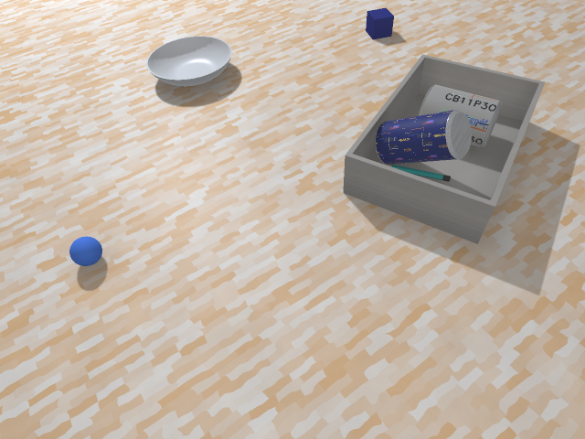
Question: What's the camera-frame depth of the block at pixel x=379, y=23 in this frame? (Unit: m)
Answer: The camera is 0.908 m from the block at pixel x=379, y=23.

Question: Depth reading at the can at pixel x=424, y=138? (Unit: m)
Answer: About 0.570 m.

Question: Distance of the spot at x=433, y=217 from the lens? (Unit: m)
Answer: Roughly 0.570 m.

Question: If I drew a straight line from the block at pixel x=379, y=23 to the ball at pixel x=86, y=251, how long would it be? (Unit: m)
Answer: About 0.744 m apart.

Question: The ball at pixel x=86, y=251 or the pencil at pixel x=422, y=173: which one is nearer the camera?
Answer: The ball, by the look of it.

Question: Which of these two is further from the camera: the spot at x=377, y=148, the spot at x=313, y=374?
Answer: I think the spot at x=377, y=148.

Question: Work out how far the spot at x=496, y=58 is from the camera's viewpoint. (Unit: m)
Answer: About 0.855 m from the camera.

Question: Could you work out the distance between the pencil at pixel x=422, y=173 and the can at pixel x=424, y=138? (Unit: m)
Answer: 0.081 m

